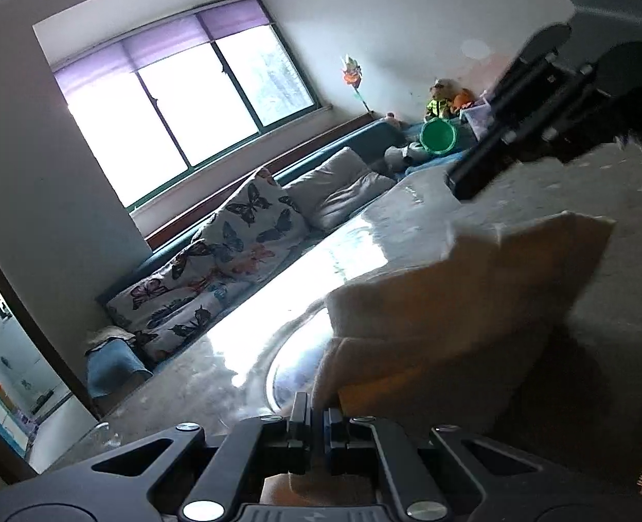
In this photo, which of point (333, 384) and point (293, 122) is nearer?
point (333, 384)

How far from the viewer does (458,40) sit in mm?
2127

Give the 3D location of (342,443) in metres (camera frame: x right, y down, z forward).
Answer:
(0.007, 0.054, 0.105)

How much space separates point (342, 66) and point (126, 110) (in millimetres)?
1802

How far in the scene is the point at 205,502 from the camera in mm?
58

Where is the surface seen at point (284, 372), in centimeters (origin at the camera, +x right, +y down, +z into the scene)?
(-4.4, 13.1, 43.9)

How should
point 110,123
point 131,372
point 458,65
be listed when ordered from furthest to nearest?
point 110,123 → point 458,65 → point 131,372

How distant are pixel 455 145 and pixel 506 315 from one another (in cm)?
241.0

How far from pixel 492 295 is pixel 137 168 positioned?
117.33 inches

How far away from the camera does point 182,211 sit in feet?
8.739

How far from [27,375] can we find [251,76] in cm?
389.6

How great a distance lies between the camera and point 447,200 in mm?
693

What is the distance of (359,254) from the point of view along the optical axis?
65.8cm

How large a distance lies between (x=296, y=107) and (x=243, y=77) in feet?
1.873

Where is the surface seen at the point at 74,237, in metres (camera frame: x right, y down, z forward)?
(-1.348, -0.172, 1.796)

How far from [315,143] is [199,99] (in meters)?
1.067

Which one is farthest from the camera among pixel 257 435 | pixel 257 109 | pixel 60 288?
pixel 257 109

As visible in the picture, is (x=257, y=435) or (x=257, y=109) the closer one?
(x=257, y=435)

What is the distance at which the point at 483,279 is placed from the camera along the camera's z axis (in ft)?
0.604

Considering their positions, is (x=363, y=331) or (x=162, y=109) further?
(x=162, y=109)

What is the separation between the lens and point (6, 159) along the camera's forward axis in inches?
60.73

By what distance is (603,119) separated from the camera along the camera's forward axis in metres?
0.135

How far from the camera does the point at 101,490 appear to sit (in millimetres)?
56
